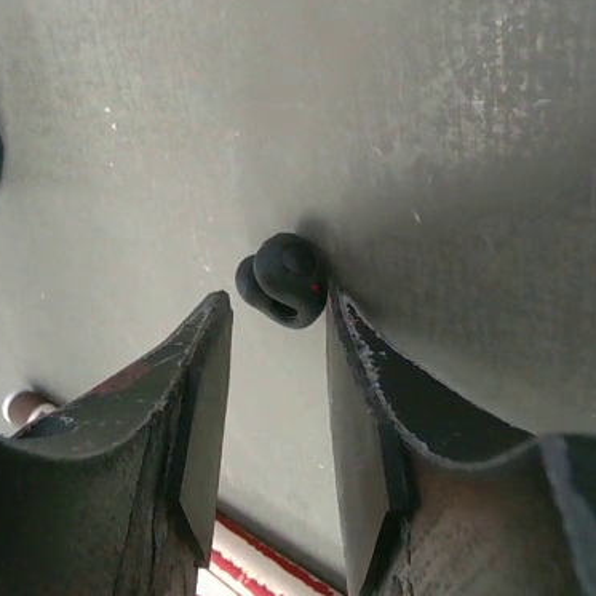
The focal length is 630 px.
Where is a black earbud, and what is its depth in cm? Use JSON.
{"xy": [283, 280], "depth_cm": 14.3}
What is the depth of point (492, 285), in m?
0.12
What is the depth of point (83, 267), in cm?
24.7
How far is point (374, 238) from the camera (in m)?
0.14
